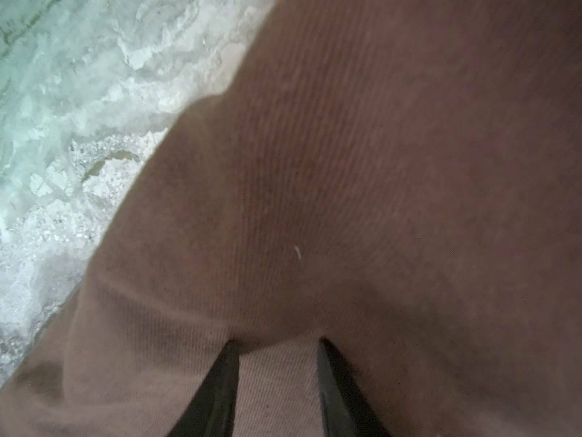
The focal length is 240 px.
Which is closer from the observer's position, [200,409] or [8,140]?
[200,409]

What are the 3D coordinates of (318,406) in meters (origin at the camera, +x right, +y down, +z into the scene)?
(0.011, 0.070, 0.099)

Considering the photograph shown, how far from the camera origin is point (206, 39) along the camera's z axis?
0.09m

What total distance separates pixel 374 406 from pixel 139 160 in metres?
0.13

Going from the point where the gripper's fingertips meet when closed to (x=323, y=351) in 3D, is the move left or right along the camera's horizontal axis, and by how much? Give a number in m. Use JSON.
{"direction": "right", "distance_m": 0.017}

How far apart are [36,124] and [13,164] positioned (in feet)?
0.10

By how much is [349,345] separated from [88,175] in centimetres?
13.9

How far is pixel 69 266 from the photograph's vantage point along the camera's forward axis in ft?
0.43

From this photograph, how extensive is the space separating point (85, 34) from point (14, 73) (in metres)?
0.05

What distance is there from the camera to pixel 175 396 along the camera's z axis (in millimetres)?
108

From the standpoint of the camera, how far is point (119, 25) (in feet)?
0.32

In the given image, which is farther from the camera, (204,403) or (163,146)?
(163,146)

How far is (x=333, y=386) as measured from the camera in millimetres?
76

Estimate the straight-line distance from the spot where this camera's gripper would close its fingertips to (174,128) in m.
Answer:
0.09

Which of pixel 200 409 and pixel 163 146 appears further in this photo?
pixel 163 146

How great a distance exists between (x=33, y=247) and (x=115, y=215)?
7.8cm

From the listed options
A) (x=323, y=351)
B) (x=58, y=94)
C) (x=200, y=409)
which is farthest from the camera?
(x=58, y=94)

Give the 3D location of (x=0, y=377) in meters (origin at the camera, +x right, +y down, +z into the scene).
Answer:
(-0.209, 0.108, 0.167)

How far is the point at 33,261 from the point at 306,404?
170 millimetres

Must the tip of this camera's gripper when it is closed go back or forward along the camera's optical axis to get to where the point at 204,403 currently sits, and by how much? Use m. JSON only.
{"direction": "back", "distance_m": 0.031}

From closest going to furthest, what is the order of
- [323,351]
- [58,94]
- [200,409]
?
[200,409] → [323,351] → [58,94]

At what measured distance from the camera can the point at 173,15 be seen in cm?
9.2

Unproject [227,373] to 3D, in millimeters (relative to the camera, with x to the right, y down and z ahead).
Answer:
(-20, 44, 74)

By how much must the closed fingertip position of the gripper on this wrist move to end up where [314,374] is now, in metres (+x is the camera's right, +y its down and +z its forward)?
(0.015, 0.008, 0.001)

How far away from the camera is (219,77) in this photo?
9.2cm

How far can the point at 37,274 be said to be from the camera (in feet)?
0.45

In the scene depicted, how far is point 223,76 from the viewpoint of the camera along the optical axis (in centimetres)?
9.2
